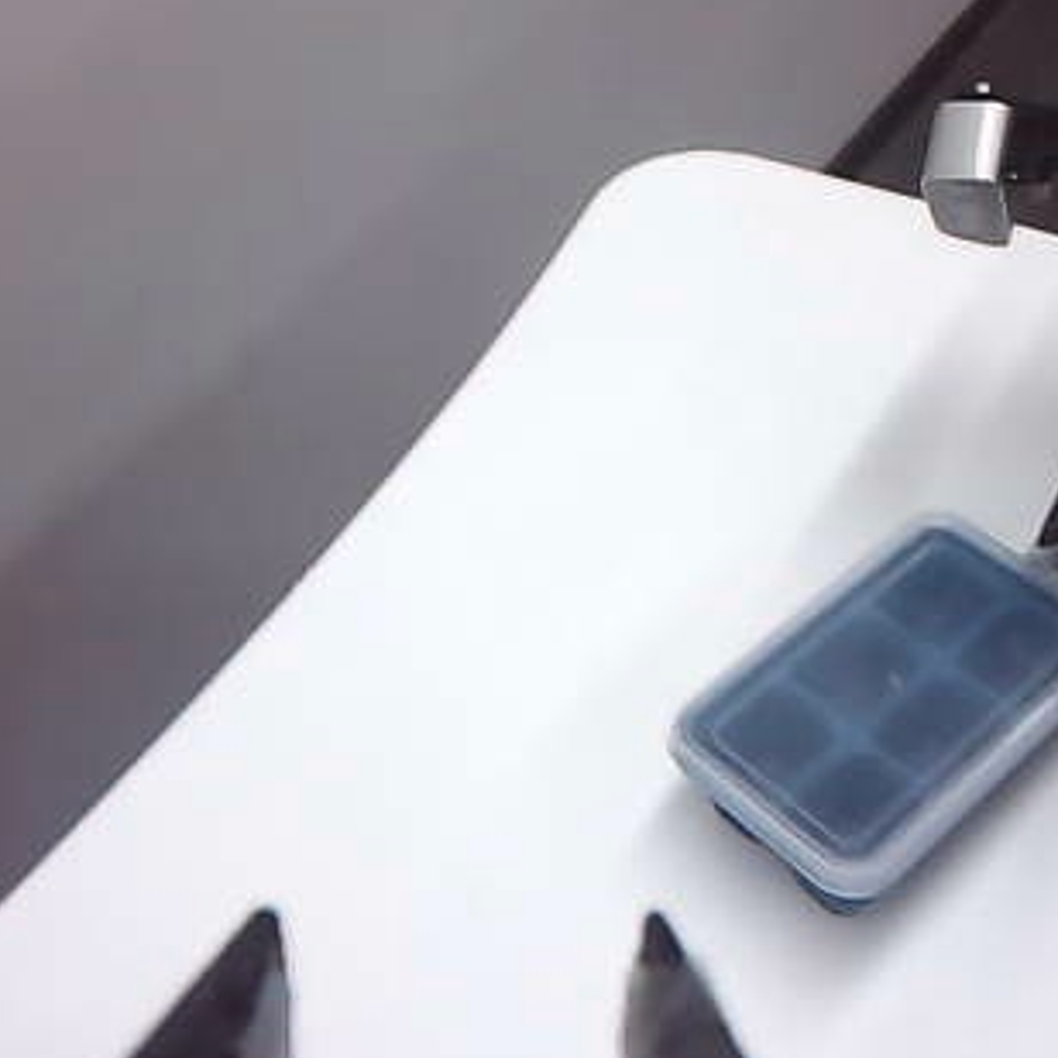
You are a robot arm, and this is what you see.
- Am I right that the tray seen at <894, 705> is wider than 10 cm?
A: No
B: Yes
- A
